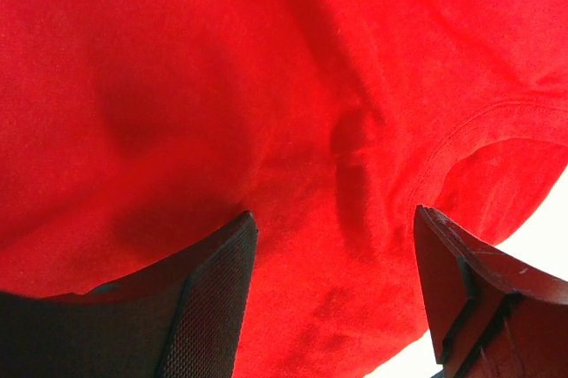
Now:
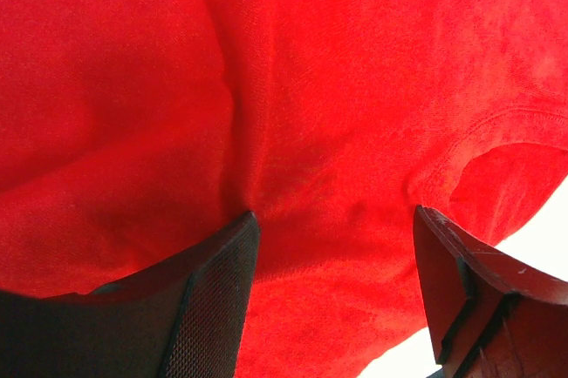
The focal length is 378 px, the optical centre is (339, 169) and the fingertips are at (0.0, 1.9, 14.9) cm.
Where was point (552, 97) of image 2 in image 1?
[543, 88]
